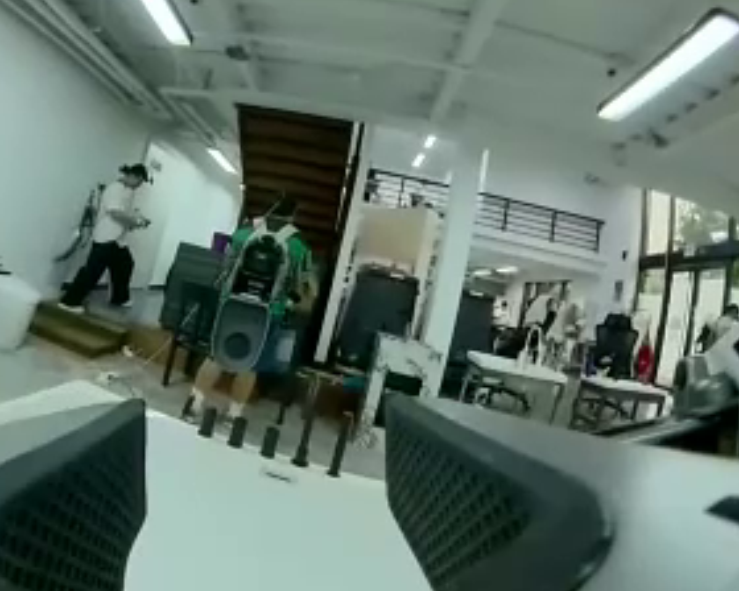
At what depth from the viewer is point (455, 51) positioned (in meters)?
2.599

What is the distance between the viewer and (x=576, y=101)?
2968mm

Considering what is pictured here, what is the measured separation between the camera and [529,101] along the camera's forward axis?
3148mm

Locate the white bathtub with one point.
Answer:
[252,589]

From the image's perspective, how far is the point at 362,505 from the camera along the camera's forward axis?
1.098m

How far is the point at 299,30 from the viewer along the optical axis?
8.405 feet

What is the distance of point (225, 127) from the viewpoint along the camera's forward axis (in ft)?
14.217

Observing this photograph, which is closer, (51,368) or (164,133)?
(51,368)

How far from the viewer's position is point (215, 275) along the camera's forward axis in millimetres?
3457

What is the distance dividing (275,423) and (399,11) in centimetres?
301.6

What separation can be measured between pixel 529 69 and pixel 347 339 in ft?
8.769

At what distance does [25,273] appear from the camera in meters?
2.816

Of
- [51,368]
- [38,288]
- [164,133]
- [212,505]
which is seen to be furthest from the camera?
[164,133]

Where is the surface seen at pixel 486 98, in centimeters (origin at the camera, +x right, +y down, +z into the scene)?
(108.4, -165.2, 323.6)

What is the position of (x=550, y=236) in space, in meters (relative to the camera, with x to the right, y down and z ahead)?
(2.474, -0.736, 5.403)

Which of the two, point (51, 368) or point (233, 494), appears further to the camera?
point (51, 368)

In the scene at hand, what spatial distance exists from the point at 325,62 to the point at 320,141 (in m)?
1.155

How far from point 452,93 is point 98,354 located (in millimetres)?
3603
